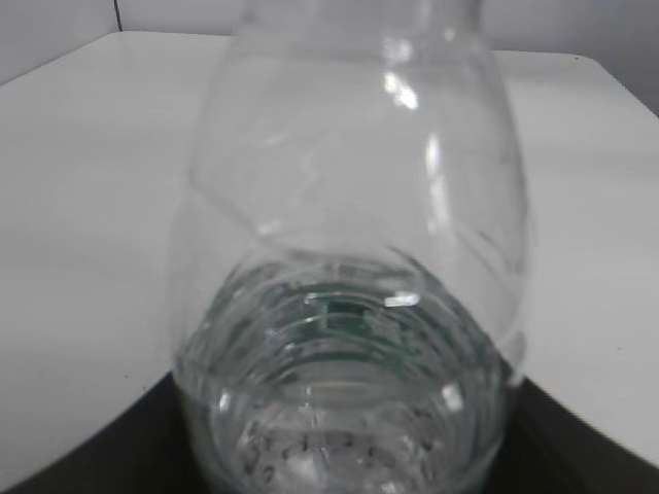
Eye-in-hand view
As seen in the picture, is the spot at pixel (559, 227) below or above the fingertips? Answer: In the picture, the spot at pixel (559, 227) is above the fingertips.
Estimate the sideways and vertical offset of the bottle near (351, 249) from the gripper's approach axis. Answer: Move the gripper 0.009 metres to the right and 0.037 metres down.
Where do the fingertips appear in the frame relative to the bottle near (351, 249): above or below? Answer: In the frame, the fingertips are below the bottle near (351, 249).
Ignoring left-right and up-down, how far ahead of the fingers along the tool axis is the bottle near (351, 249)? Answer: About 0.164 metres, forward only.
